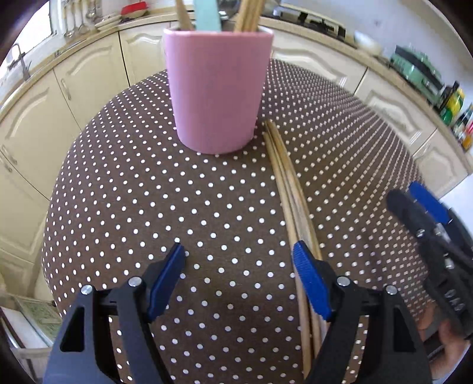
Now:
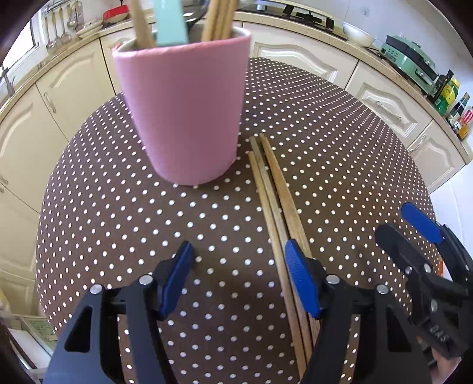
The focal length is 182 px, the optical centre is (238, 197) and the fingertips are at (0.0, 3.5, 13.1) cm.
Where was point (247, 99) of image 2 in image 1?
[263, 92]
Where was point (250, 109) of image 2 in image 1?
[266, 100]
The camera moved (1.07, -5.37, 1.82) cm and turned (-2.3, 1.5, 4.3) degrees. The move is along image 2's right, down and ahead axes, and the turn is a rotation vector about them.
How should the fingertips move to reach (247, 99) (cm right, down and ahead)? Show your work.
Match in image 1: (263, 92)
Lens distortion: too large to triangulate
Depth by eye ≈ 19.5 cm
Right of the camera ≈ 1.1 cm
Down from the camera ≈ -11.7 cm
From the fingertips = (right, down, depth) − fingertips = (1.1, -11.7, 19.5) − (0.0, 3.5, 13.1) = (1.1, -15.2, 6.4) cm
Between the fingers? no
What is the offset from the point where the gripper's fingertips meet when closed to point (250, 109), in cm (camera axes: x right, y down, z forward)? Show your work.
Match in image 1: (266, 100)
Lens distortion: too large to triangulate
Depth by eye ≈ 18.7 cm
Right of the camera ≈ 1.3 cm
Down from the camera ≈ -9.9 cm
From the fingertips = (right, down, depth) − fingertips = (1.3, -9.9, 18.7) − (0.0, 3.5, 13.1) = (1.3, -13.4, 5.6) cm
Between the fingers? no
